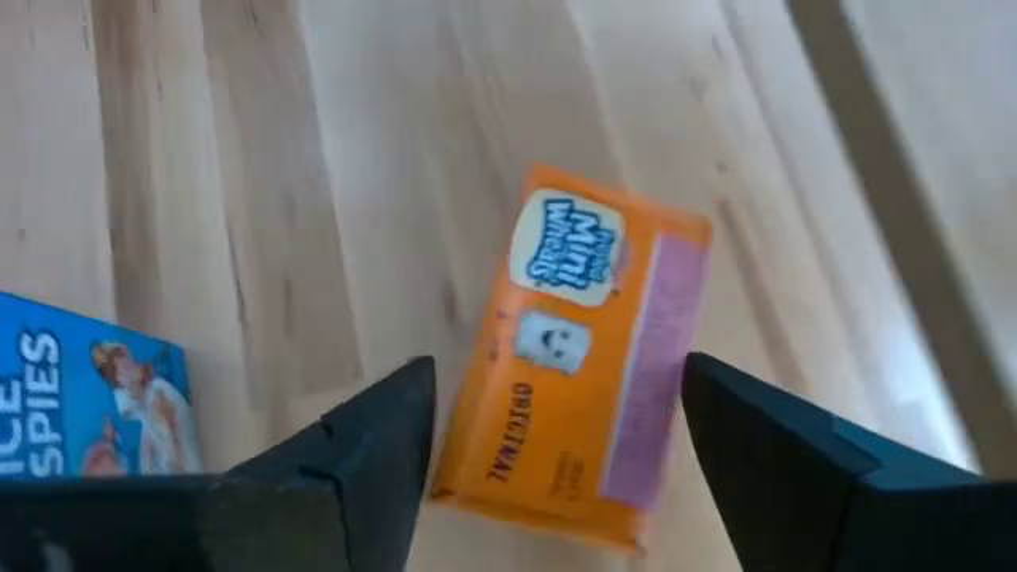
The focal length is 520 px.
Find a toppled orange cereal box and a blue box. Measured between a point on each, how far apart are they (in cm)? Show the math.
Toppled orange cereal box: pixel (556, 437), depth ≈ 9.4 cm
Blue box: pixel (97, 420), depth ≈ 13.6 cm
Offset in the image plane ≈ 12.0 cm
Depth offset = 13.6 − 9.4 = 4.2 cm
Distance = √(offset in the image plane² + depth offset²) = √(12.0² + 4.2²) = 12.7 cm
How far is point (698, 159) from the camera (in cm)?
25.8
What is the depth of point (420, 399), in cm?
8.5
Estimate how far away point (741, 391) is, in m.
0.084
